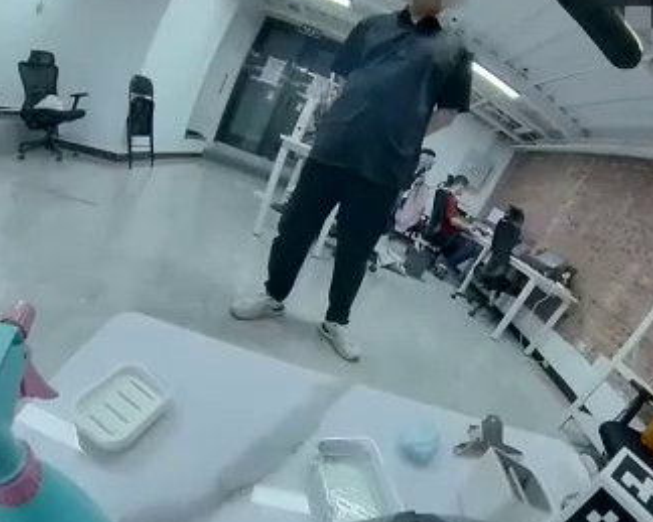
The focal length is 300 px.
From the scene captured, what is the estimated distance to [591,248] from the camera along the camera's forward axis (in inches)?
98.31

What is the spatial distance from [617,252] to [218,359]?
3327 mm

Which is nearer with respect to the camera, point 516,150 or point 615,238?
point 615,238

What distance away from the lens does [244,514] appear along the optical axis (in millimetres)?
231

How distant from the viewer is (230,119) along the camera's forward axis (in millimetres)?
5514

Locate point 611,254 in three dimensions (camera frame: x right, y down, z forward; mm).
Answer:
(2654, -274, 2212)

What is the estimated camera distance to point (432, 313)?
2453 mm

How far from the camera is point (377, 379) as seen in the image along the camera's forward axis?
4.157 feet

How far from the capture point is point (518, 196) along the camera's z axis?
4261mm

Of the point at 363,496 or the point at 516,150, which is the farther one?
the point at 516,150

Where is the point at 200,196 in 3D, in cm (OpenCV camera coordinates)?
(-118.6, -63.8, 304.8)

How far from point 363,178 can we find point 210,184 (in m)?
2.938

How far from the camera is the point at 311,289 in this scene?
76.15 inches

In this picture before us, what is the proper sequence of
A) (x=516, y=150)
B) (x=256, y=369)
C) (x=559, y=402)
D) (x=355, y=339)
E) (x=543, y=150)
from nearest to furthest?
(x=256, y=369)
(x=355, y=339)
(x=559, y=402)
(x=543, y=150)
(x=516, y=150)

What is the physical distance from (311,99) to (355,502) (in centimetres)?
244.0

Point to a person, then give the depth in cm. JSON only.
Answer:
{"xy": [377, 123], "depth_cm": 112.0}

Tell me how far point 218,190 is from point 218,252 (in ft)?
5.913

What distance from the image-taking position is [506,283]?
2948mm
